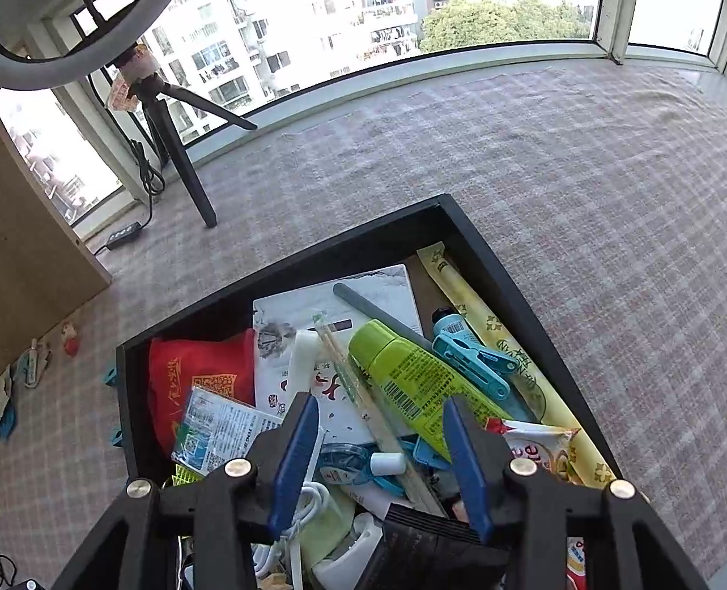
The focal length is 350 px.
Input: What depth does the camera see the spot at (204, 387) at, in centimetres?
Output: That's 21.5 cm.
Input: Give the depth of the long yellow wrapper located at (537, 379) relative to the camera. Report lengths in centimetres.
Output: It's 18.5 cm away.
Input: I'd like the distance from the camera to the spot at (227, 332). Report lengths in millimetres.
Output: I'd estimate 278 mm.
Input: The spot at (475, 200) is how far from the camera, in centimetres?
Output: About 31.5 cm from the camera.
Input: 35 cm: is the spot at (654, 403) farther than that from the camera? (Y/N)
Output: N
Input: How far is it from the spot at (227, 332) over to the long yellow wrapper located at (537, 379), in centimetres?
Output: Approximately 23.7 cm.
